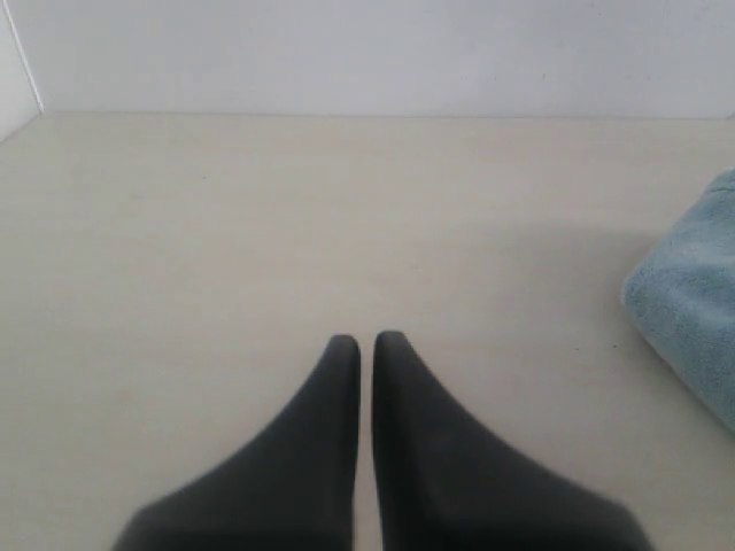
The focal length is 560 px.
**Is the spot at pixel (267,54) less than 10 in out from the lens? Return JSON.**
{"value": false}

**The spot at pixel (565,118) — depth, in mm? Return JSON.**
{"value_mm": 662}

